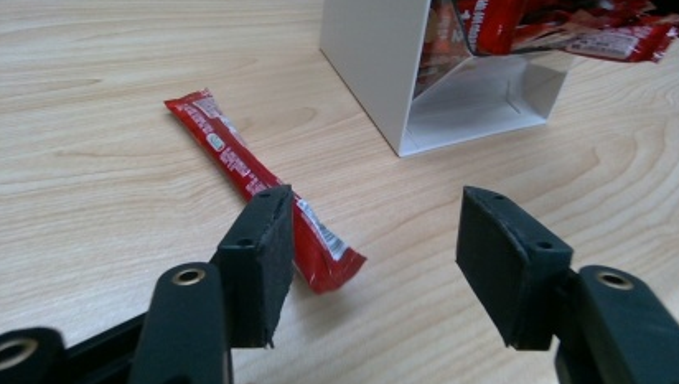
**Question:** Need to know the nearer one: the surface at x=333, y=228 or the surface at x=93, y=295. Use a full sentence.
**Answer:** In the comparison between the surface at x=333, y=228 and the surface at x=93, y=295, the closer to the camera is the surface at x=93, y=295.

**Question:** Can you tell how far the surface at x=50, y=162 is from the camera? Use a full sentence.
**Answer:** From the lens, the surface at x=50, y=162 is about 6.7 inches away.

**Question:** What's the z-distance of the surface at x=61, y=172 from the camera? Use a full sentence.
**Answer:** The surface at x=61, y=172 lies at roughly 6.7 inches from the camera.

**Question:** Compute the norm of the vector from the surface at x=50, y=162 to the surface at x=93, y=295. Use a full sentence.
**Answer:** The real-world distance between the surface at x=50, y=162 and the surface at x=93, y=295 is approximately 3.1 inches.

**Question:** i need the depth for the surface at x=252, y=37
Use a full sentence.
**Answer:** The distance between the lens and the surface at x=252, y=37 is 10.7 inches.

